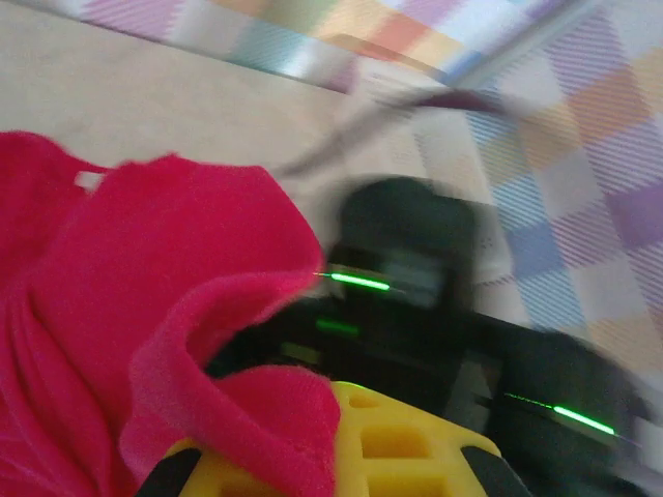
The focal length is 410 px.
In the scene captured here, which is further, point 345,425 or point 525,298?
point 525,298

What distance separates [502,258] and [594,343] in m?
0.190

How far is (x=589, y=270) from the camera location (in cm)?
63.5

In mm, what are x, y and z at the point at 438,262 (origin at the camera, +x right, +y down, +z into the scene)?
(37, 4, 133)

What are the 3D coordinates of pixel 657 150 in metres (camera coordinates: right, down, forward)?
(0.466, -0.139, 0.565)

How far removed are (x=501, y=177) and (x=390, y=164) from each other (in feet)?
0.684

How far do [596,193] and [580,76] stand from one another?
18.5 cm

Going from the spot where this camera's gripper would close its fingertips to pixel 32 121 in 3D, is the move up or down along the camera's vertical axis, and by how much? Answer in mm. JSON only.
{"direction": "up", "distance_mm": 157}

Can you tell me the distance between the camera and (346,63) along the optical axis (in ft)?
2.089

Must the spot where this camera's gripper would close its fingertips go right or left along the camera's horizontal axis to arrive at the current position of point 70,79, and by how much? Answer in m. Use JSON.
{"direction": "left", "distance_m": 0.264}

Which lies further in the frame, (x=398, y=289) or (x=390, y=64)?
(x=390, y=64)

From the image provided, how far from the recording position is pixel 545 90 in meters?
0.667

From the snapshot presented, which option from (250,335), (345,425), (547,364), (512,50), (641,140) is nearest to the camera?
(345,425)

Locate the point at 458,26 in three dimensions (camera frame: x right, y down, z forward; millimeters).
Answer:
(204, -344, 620)

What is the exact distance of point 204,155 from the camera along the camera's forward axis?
488 millimetres

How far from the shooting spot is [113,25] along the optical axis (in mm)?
457

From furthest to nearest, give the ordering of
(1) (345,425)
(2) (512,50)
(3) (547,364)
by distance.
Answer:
(2) (512,50) → (3) (547,364) → (1) (345,425)

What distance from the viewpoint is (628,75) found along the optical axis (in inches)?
23.01

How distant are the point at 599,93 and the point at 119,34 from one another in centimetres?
67.1

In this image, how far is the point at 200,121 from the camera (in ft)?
1.636

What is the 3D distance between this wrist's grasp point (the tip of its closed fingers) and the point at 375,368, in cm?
8.1

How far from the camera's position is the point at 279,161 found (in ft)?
1.838

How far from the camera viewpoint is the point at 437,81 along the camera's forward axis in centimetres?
75.6

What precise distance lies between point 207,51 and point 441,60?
0.398m

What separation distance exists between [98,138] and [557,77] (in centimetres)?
67.5

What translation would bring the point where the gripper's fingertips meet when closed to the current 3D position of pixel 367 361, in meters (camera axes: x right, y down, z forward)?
(0.017, 0.012, 0.078)

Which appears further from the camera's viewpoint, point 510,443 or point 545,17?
point 545,17
